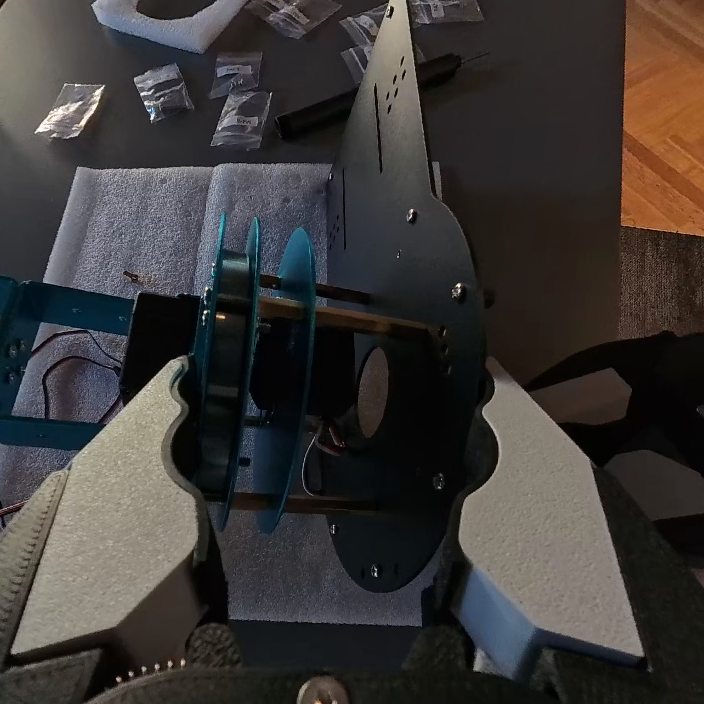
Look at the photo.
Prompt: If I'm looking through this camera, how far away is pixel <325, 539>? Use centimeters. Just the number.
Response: 23.2

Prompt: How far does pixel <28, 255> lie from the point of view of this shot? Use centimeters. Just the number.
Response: 32.6

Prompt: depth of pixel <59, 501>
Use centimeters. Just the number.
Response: 7.7

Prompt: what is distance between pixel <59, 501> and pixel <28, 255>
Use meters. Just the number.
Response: 0.324

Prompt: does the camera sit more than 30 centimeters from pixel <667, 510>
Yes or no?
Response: No.

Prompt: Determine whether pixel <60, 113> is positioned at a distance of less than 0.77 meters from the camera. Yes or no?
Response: Yes.

